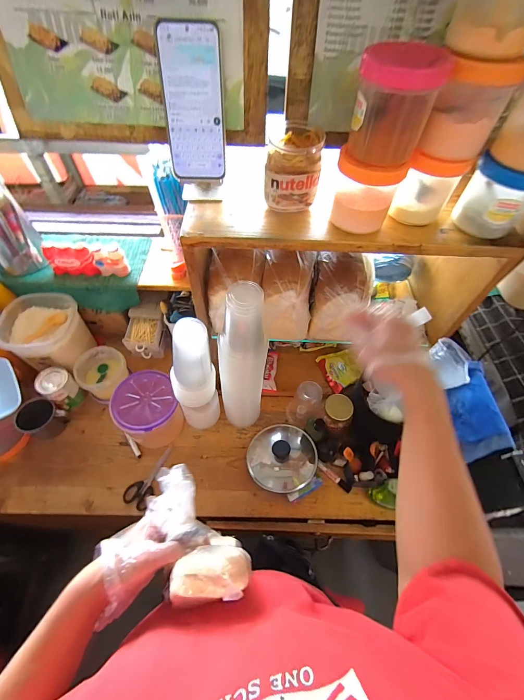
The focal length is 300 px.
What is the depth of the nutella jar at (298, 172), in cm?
43.3
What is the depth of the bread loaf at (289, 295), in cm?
57.0
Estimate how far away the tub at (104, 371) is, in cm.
80.3
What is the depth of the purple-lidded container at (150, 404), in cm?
72.3
